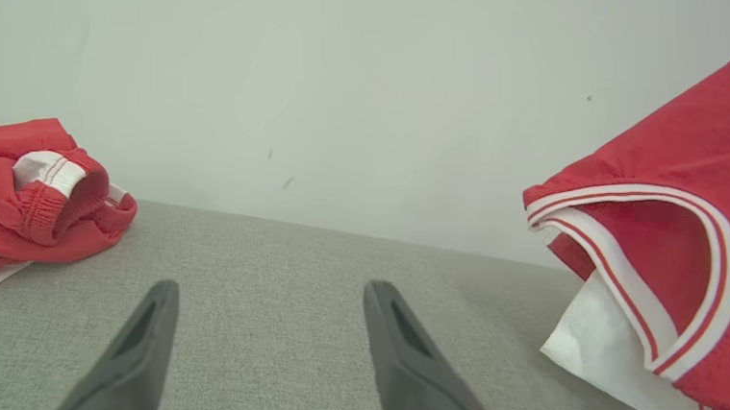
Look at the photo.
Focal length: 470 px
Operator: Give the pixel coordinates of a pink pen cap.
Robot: not visible
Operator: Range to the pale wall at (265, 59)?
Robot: 0.554 m
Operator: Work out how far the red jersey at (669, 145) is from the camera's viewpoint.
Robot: 0.345 m
